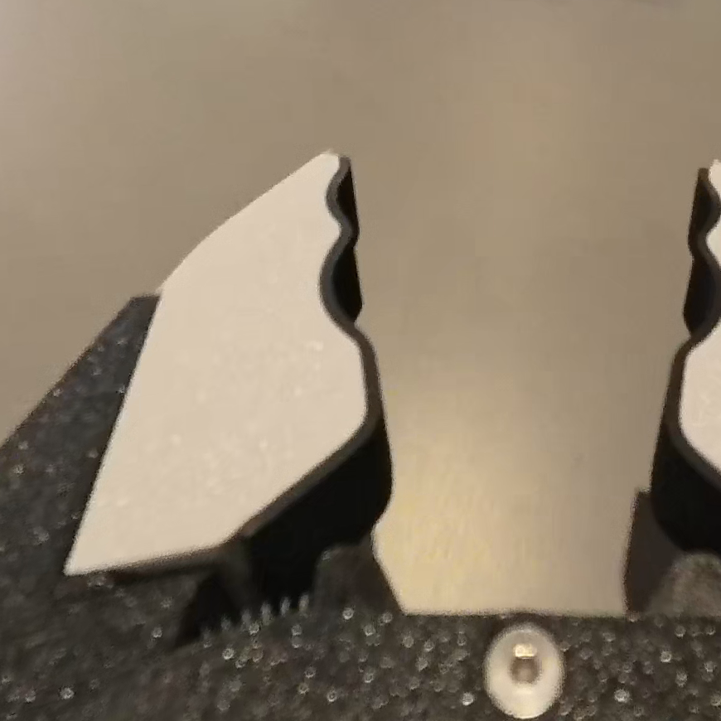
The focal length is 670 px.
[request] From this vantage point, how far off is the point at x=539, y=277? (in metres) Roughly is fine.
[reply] around 0.24 metres
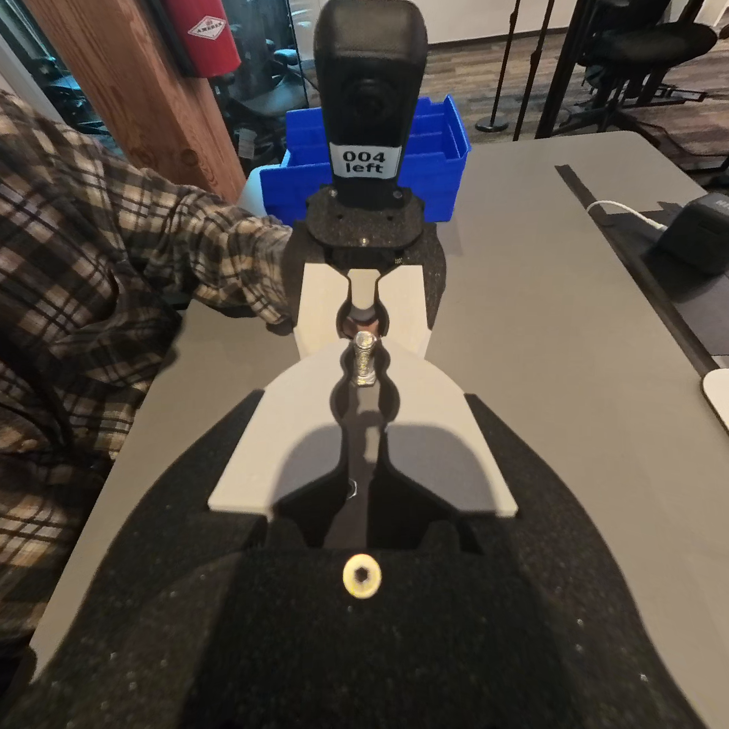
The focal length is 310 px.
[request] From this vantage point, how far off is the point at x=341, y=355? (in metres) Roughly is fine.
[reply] around 0.11 metres
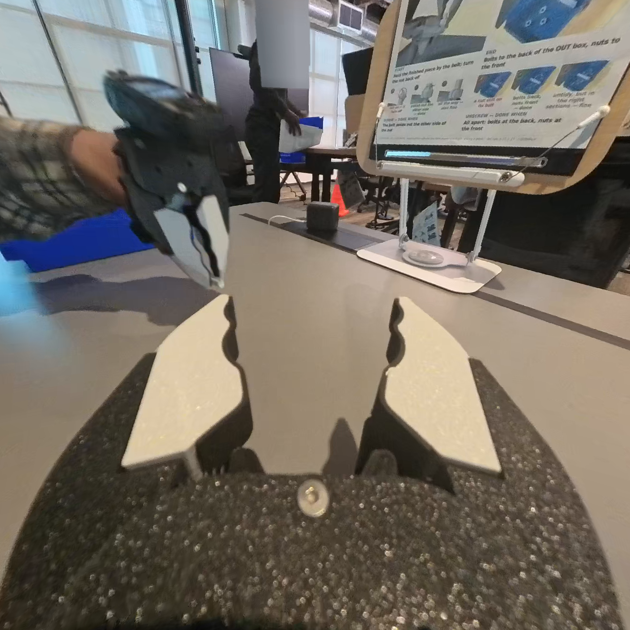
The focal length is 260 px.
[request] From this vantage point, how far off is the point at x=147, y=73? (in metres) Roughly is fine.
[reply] around 3.93 metres
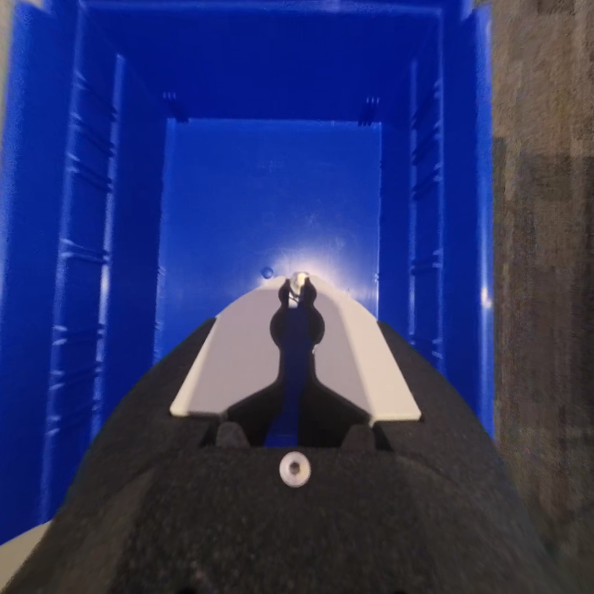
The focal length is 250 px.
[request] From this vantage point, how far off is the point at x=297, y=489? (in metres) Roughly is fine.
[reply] around 0.05 metres
